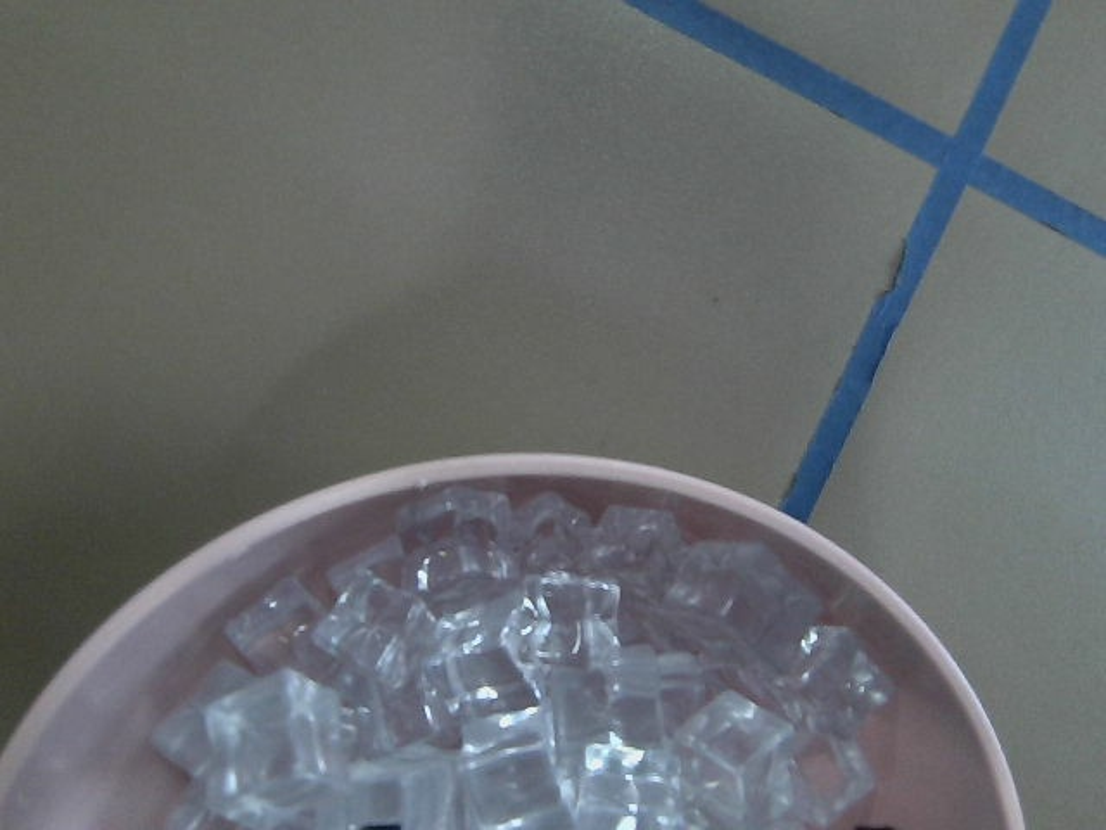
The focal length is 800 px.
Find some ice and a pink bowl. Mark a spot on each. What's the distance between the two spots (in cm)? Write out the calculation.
Ice: pixel (273, 770), depth ~ 16.2 cm
Pink bowl: pixel (82, 768), depth ~ 16.0 cm
Difference in the image plane ~ 3.8 cm
Depth difference = 16.2 - 16.0 = 0.2 cm
Total distance = sqrt(difference in the image plane**2 + depth difference**2) = sqrt(3.8**2 + 0.2**2) = 3.8 cm
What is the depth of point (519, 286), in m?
0.230
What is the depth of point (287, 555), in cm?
18.4
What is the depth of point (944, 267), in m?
0.243
